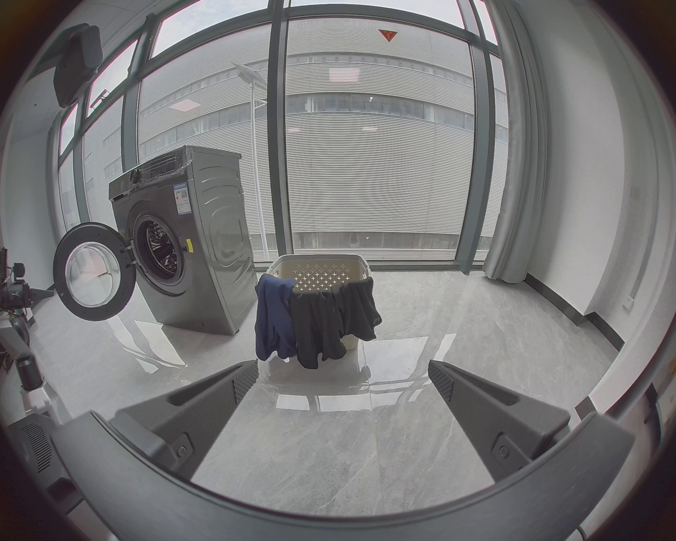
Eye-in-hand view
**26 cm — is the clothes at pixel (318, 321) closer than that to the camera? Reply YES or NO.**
NO

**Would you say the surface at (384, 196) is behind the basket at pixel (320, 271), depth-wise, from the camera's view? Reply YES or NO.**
YES

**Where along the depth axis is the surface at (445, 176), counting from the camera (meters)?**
I'd estimate 1.197 m.

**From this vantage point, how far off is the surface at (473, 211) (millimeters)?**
Roughly 1211 mm from the viewpoint.

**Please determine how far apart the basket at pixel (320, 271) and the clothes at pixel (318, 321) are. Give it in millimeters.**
Around 290 mm.

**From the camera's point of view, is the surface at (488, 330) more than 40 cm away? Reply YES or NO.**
YES

